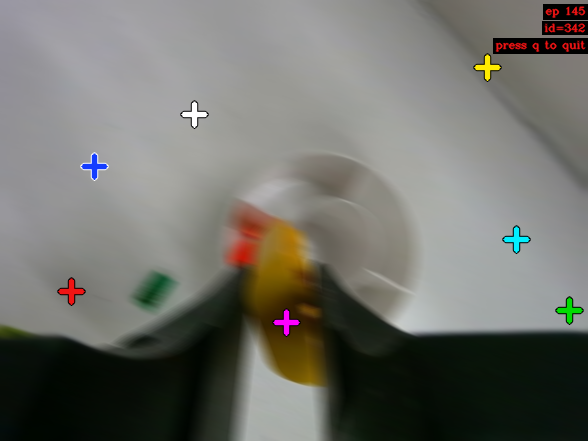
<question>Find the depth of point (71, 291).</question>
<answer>31.7 centimeters.</answer>
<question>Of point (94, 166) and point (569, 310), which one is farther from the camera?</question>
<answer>Point (569, 310).</answer>
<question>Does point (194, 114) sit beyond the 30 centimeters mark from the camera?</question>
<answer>Yes.</answer>
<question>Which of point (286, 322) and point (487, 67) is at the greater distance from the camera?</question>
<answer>Point (487, 67).</answer>
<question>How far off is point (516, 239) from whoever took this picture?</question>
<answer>41.6 centimeters.</answer>
